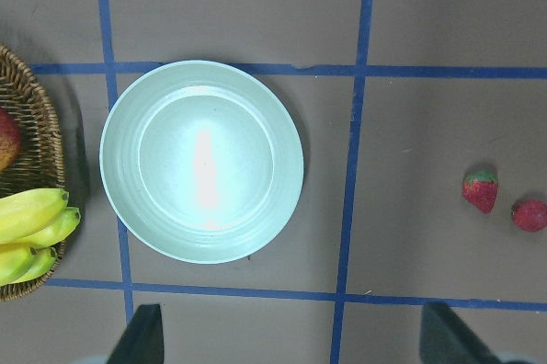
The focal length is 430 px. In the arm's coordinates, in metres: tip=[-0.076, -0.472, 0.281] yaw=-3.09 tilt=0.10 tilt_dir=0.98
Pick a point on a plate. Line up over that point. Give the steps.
Plate: at (202, 160)
Spot straight below the gripper: (295, 169)
Offset right in the picture ≈ -0.092 m
Offset up in the picture ≈ 0.007 m
Picture right, in the arm's axes = (cos(yaw), sin(yaw)) = (cos(-3.09), sin(-3.09)) = (-0.999, -0.052)
Picture up, in the arm's axes = (-sin(yaw), cos(yaw)) = (0.052, -0.999)
Move = offset right · picture right + offset up · picture up = -0.092 · (-0.999, -0.052) + 0.007 · (0.052, -0.999) = (0.092, -0.002) m
Target = tip + move = (-0.076, -0.472) + (0.092, -0.002) = (0.016, -0.474) m
Length of the move = √(0.092² + (-0.002)²) = 0.092 m
Already lined up (within 0.02 m)? 0.092 ≥ 0.02, so no
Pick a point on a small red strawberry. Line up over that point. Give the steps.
Small red strawberry: at (480, 185)
Spot straight below the gripper: (295, 169)
Offset right in the picture ≈ 0.170 m
Offset up in the picture ≈ -0.015 m
Picture right, in the arm's axes = (cos(yaw), sin(yaw)) = (cos(-3.09), sin(-3.09)) = (-0.999, -0.052)
Picture up, in the arm's axes = (-sin(yaw), cos(yaw)) = (0.052, -0.999)
Move = offset right · picture right + offset up · picture up = 0.170 · (-0.999, -0.052) + (-0.015) · (0.052, -0.999) = (-0.171, 0.006) m
Target = tip + move = (-0.076, -0.472) + (-0.171, 0.006) = (-0.247, -0.466) m
Length of the move = √((-0.171)² + 0.006²) = 0.171 m
Already lined up (within 0.02 m)? 0.171 ≥ 0.02, so no
